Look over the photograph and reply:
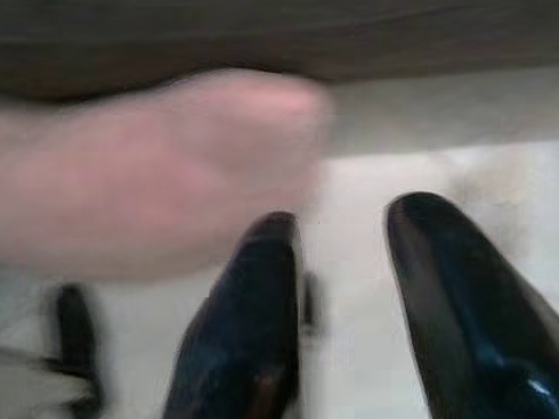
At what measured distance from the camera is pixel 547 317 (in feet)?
0.202

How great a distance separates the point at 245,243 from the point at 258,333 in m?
0.024

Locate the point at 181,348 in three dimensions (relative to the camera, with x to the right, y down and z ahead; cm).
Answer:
(-1.3, 1.9, 6.3)

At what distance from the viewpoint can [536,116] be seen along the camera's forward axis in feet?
2.776

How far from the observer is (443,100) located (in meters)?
0.838

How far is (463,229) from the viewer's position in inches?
2.96

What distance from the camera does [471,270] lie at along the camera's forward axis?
65 mm

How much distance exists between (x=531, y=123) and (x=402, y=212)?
892 millimetres

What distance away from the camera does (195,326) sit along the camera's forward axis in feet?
0.213

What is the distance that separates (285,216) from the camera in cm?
9.8

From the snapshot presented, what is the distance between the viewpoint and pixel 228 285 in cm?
6.8

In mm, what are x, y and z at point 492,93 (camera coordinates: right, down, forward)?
(401, -219, 845)

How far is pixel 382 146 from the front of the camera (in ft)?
2.671

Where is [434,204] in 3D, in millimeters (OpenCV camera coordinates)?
(29, -1, 85)
